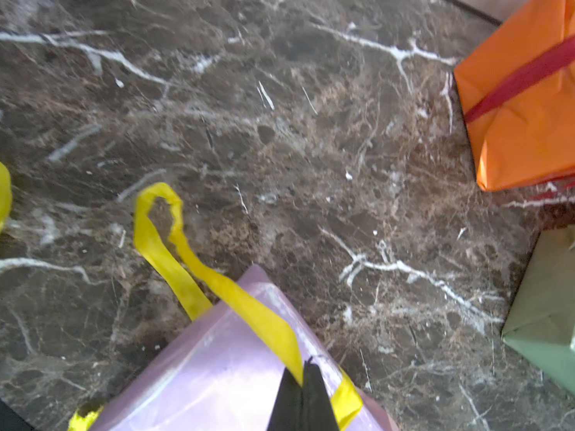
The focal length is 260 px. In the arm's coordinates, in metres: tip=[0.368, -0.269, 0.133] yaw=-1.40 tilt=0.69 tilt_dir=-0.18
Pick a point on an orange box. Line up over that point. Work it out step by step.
Orange box: pixel (556, 101)
Going straight down, the gripper lands at: (276, 349)
Gap right in the image ≈ 0.223 m
Gap up in the image ≈ 0.167 m
Image right, in the arm's axes = (cos(yaw), sin(yaw)) = (cos(-1.40), sin(-1.40)) = (0.170, -0.985)
Image up, in the arm's axes = (-sin(yaw), cos(yaw)) = (0.985, 0.170)
Move = gap right × image right + gap up × image up = 0.223 × (0.170, -0.985) + 0.167 × (0.985, 0.170) = (0.202, -0.191) m
Target = tip + move = (0.368, -0.269) + (0.202, -0.191) = (0.570, -0.460) m
Length of the move = √(0.202² + (-0.191)²) = 0.278 m
Already lined up (within 0.02 m)? 0.278 ≥ 0.02, so no
